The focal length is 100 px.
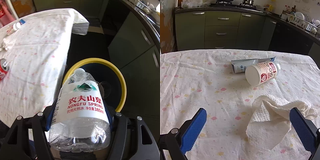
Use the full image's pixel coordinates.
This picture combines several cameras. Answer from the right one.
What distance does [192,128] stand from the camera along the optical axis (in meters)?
0.08

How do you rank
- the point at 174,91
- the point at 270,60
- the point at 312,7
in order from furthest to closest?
the point at 312,7
the point at 270,60
the point at 174,91

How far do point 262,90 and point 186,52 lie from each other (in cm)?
22.6

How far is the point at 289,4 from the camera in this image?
50.54 inches

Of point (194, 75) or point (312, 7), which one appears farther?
point (312, 7)

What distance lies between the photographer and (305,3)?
1.05 m

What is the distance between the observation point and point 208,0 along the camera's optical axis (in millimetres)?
1194

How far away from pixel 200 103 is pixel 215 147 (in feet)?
0.27

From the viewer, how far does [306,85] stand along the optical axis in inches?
10.52

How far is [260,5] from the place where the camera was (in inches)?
62.70

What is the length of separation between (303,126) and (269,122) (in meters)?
0.09

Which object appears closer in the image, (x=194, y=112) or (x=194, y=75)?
(x=194, y=112)

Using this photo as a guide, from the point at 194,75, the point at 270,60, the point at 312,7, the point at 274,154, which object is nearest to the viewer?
the point at 274,154

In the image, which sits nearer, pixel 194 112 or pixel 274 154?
pixel 274 154

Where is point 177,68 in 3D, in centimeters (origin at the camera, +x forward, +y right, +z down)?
(21.8, -15.6, -2.9)

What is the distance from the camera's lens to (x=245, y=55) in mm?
285

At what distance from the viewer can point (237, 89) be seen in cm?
21.8

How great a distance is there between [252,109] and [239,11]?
136.7cm

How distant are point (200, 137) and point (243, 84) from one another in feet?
0.47

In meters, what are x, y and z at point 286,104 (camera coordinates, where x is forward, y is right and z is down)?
(0.166, 0.083, 0.044)

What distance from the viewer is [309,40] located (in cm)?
77.1

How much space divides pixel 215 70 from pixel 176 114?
0.452 feet

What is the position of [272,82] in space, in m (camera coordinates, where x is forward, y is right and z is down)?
(0.252, 0.082, 0.005)
